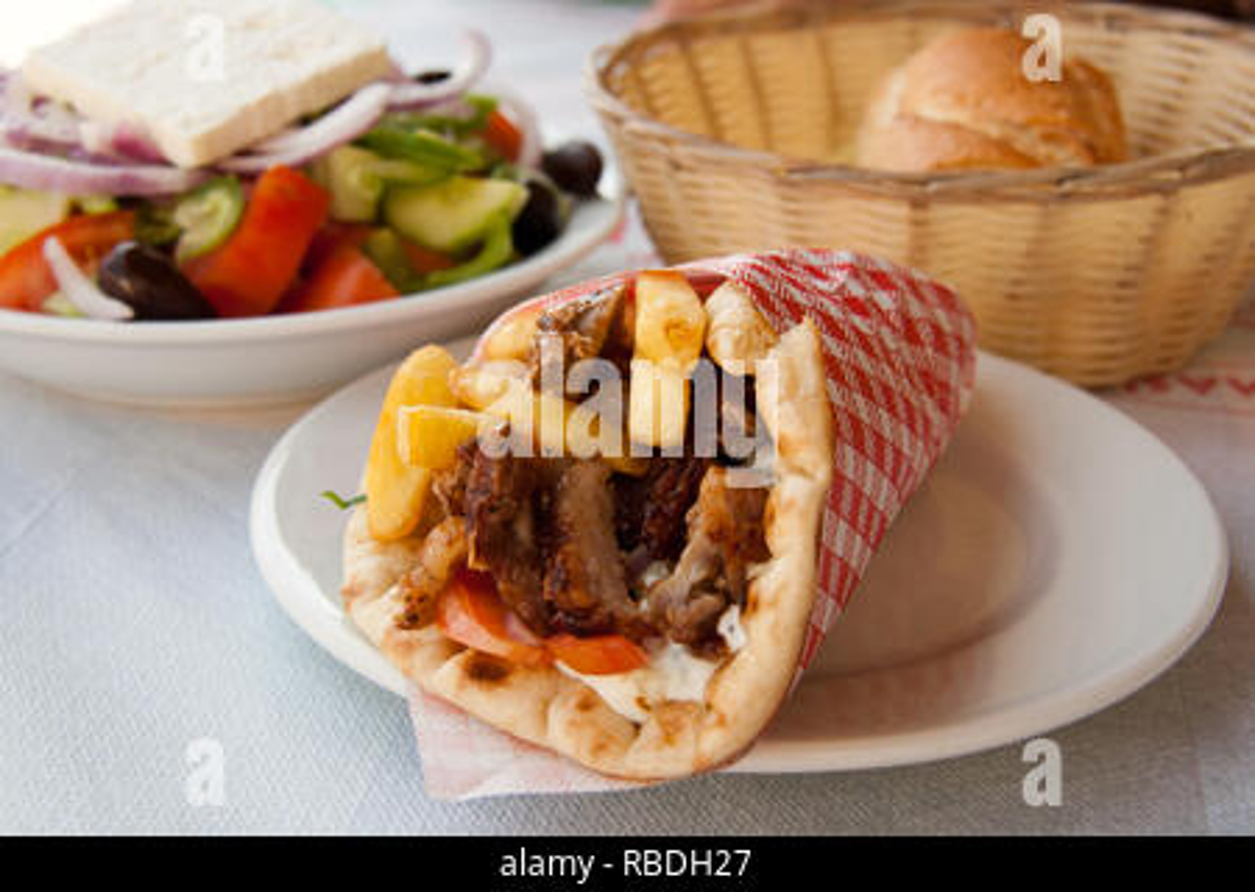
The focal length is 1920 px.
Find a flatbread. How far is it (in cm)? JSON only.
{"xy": [578, 703], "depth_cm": 44.5}
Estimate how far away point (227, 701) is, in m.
0.487
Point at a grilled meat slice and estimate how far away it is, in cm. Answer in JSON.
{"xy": [508, 531], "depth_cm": 45.0}
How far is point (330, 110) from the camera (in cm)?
68.7
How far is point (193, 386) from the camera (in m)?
0.616
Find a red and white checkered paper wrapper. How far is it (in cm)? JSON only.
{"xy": [868, 491], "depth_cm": 46.8}
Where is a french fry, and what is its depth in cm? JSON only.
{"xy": [665, 358], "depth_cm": 44.2}
